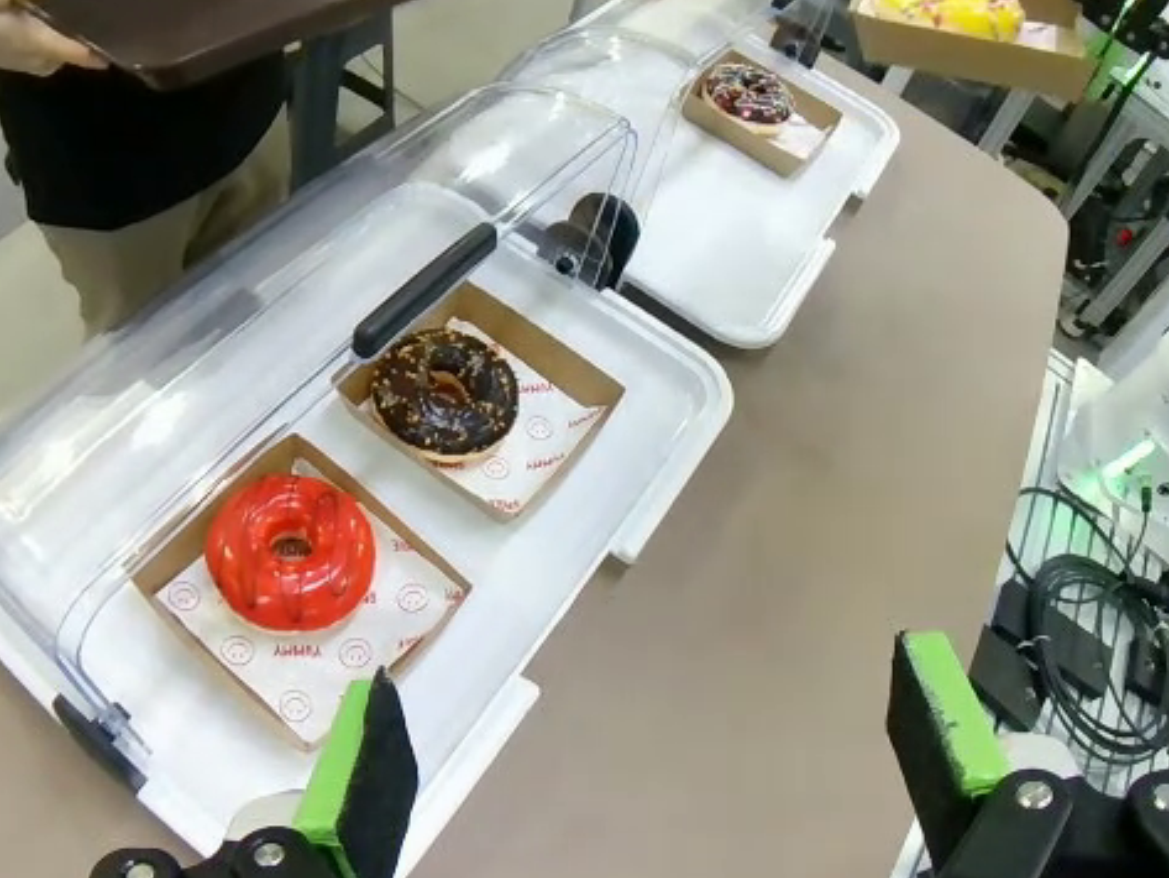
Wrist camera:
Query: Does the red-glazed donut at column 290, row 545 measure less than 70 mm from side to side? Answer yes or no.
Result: no
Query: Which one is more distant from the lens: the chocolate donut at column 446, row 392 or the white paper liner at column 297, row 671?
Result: the chocolate donut
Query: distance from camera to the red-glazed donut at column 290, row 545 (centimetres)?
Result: approximately 50.0 cm
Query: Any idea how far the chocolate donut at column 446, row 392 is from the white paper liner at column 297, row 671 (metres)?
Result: approximately 0.214 m
